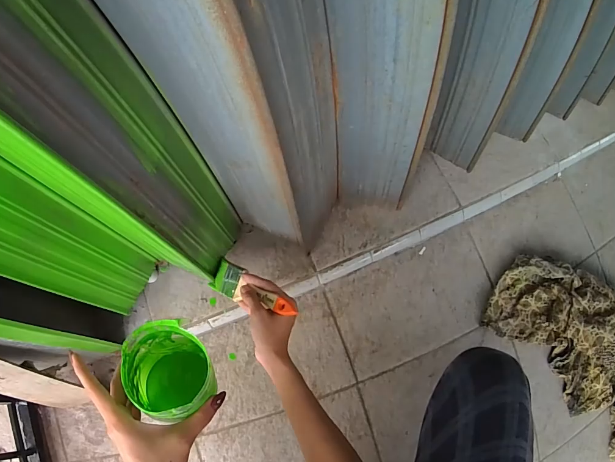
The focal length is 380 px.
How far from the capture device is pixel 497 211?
656mm

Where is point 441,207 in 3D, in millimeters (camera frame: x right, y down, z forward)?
(240, -45, 639)

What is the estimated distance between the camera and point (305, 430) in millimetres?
399

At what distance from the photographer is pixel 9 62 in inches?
6.24

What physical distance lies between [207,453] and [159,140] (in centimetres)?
50.9

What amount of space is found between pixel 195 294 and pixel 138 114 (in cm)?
38.7

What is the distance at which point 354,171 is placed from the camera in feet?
1.81

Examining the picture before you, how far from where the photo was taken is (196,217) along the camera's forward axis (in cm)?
45.3

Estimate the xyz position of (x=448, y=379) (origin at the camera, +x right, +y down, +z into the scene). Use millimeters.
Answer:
(165, 152, 374)

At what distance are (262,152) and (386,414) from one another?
18.09 inches

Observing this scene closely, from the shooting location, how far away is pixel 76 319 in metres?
0.53

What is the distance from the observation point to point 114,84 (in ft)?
0.84

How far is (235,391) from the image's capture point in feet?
1.90

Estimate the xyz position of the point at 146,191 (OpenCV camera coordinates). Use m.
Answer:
(-0.153, -0.041, 0.339)

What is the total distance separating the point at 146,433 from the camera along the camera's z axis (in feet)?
0.85

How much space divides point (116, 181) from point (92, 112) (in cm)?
7.1

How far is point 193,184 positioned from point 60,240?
17.2 centimetres

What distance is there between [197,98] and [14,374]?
0.47 m
